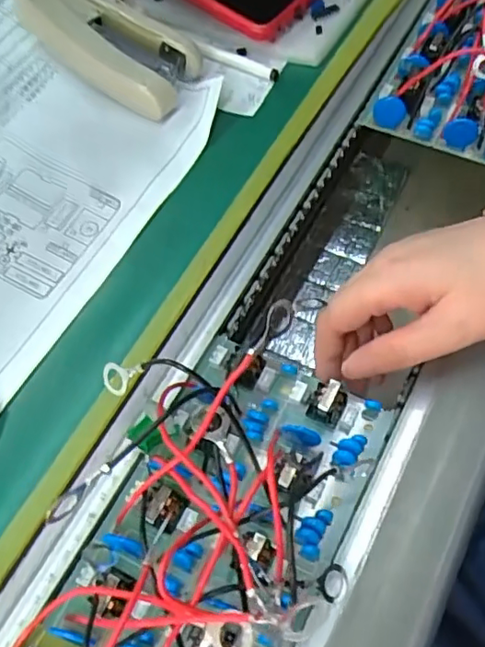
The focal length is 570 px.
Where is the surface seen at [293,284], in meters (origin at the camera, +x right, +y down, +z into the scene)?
(0.038, -0.029, 0.433)

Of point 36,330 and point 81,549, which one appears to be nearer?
point 81,549

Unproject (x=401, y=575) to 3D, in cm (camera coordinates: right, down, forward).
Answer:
(6.7, 10.7, 23.6)

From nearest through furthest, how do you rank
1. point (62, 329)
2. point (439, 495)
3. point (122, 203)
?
point (439, 495)
point (62, 329)
point (122, 203)

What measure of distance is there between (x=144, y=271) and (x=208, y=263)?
0.038 m

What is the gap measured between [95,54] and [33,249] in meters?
0.127

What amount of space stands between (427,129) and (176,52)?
0.165 m

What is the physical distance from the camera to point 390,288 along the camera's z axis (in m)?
0.256

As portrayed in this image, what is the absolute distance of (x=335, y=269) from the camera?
1.444 ft

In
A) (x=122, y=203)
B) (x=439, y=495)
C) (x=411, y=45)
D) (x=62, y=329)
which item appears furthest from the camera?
(x=411, y=45)

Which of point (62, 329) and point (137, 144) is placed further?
point (137, 144)

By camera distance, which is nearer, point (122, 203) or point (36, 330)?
point (36, 330)

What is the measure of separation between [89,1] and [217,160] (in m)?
0.122

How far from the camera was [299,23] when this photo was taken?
39.2cm

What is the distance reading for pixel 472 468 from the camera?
0.254 metres

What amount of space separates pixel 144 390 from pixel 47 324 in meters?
0.069

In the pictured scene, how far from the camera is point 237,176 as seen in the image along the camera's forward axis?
1.183 ft

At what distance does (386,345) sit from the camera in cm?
26.3

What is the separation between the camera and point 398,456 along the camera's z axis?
10.38 inches

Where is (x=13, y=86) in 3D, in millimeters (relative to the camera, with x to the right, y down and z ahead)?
(-142, -146, 366)

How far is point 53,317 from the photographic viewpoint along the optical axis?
1.013 ft

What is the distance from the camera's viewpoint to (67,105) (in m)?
0.372

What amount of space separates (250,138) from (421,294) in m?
0.175
